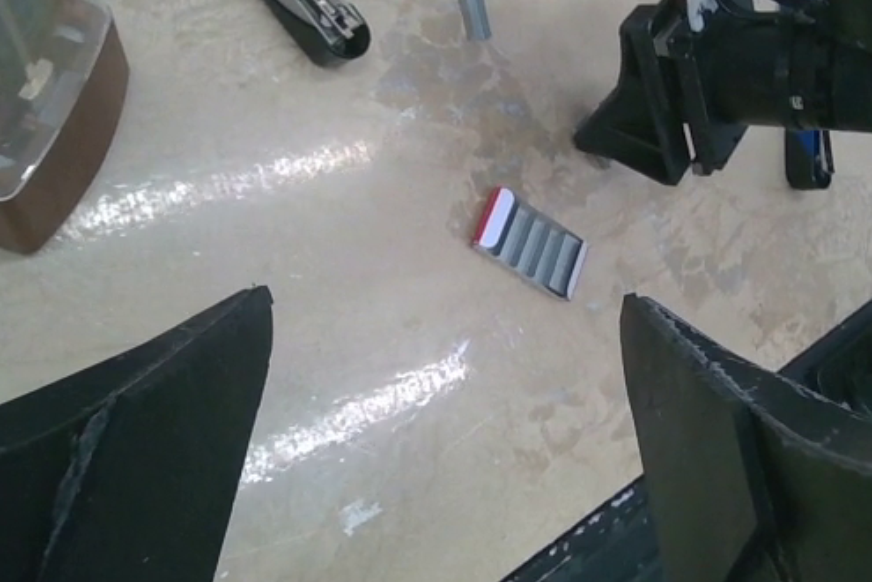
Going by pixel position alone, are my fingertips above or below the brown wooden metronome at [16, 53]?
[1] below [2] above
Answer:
[1]
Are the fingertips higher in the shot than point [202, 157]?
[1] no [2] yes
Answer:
[1]
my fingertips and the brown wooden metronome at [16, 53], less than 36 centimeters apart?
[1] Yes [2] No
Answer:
[1]
